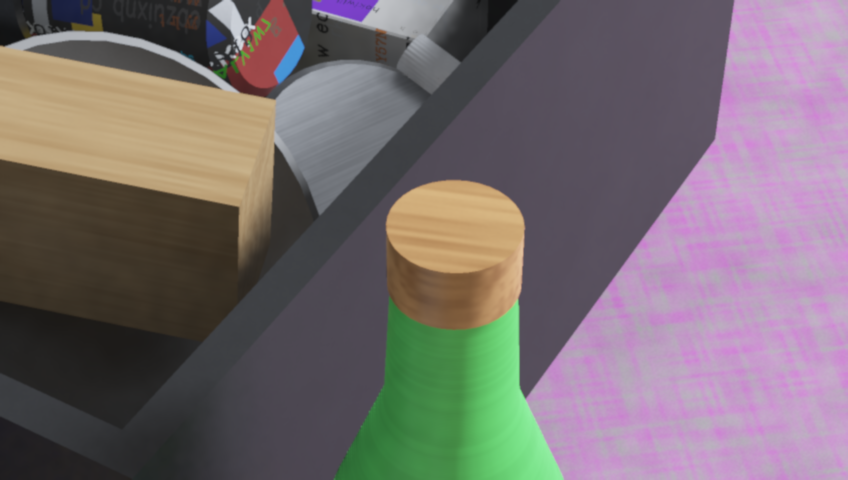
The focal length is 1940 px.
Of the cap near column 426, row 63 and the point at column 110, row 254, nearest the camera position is the point at column 110, row 254.
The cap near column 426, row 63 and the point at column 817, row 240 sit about 17.8 cm from each other.
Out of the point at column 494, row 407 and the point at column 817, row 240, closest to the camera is the point at column 494, row 407.
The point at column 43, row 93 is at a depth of 56.6 cm.
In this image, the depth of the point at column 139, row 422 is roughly 46.0 cm.
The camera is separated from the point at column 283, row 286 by 49.4 cm.
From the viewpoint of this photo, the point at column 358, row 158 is 69.3 cm away.
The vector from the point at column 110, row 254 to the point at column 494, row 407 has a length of 17.1 cm.
